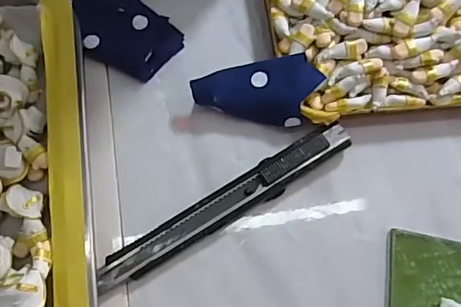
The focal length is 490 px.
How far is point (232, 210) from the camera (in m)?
0.22
